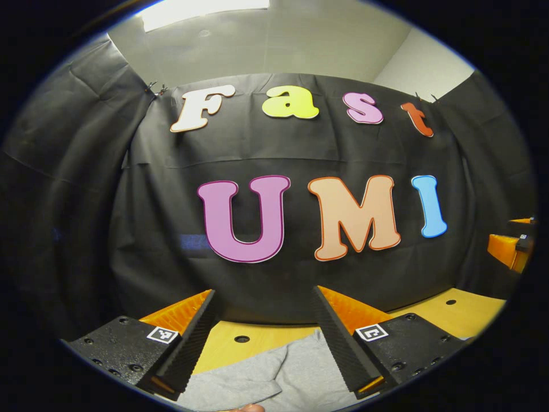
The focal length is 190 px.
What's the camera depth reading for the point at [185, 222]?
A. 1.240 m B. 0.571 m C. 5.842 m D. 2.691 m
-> B
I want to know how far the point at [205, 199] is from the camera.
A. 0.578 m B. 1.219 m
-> A
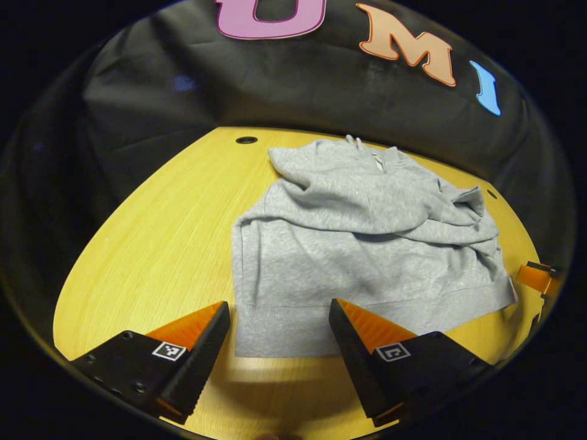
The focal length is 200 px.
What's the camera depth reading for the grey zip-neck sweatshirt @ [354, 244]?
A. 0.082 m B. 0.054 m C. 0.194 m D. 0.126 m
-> C
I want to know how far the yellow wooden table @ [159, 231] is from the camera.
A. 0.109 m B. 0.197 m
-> B
